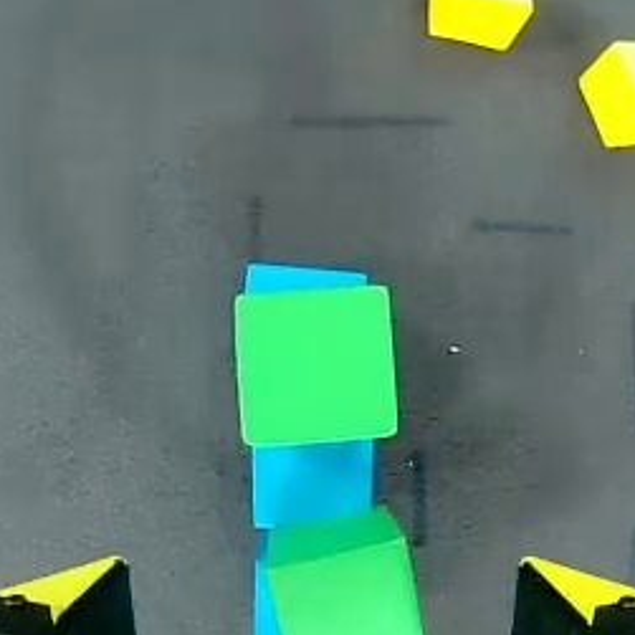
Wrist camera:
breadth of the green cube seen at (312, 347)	3cm
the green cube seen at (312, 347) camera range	10cm
